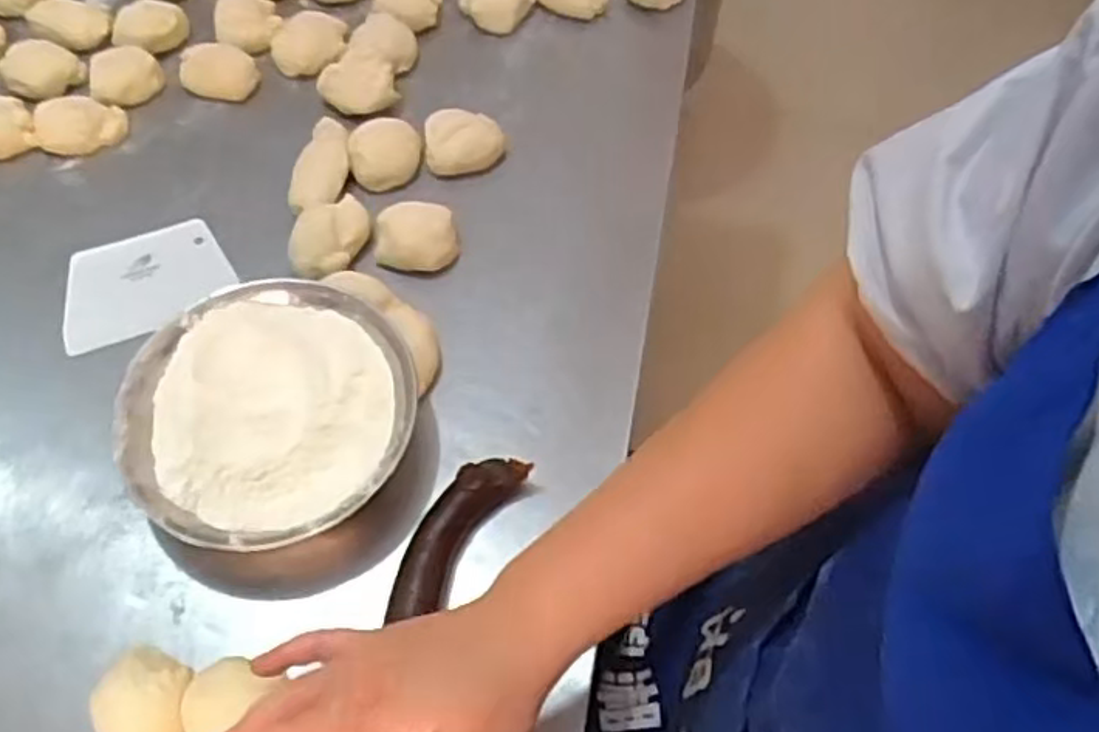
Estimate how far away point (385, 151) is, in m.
0.73
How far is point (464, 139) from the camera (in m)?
0.73
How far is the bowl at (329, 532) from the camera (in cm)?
60.1
